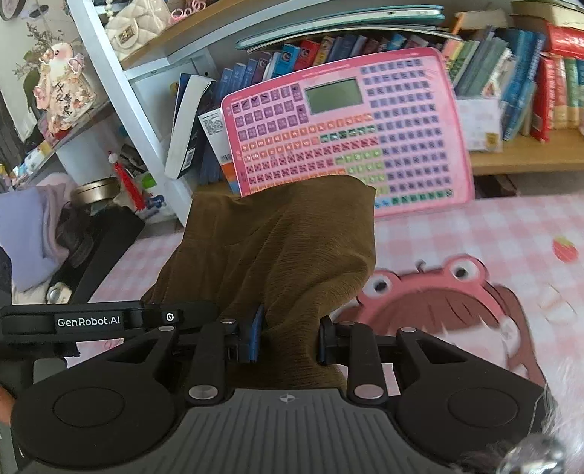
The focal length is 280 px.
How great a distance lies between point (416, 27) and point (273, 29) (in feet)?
0.604

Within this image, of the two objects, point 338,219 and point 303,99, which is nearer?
point 338,219

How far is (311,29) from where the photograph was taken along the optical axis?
28.4 centimetres

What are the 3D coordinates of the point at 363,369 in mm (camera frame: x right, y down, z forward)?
(19, 34, 65)

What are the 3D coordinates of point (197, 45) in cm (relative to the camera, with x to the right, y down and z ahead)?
(-16.3, -33.9, 39.0)

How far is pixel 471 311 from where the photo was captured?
0.699ft

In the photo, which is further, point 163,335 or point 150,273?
point 150,273

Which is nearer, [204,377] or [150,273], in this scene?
[204,377]

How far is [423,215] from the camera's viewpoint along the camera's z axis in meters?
0.330

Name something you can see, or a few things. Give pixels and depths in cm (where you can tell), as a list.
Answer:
- bookshelf (520, 158)
- pink keyboard toy (347, 124): 33.1 cm
- table mat (483, 233): 27.4 cm

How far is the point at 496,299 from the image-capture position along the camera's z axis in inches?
8.22

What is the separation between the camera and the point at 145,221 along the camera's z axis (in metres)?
0.625

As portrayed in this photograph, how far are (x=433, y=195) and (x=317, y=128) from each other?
6.77 inches

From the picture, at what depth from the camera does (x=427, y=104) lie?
295 mm

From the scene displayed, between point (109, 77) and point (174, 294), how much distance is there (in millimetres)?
392

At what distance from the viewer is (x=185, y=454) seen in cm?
3.6

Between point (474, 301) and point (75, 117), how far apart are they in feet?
2.187

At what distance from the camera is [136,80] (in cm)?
36.2
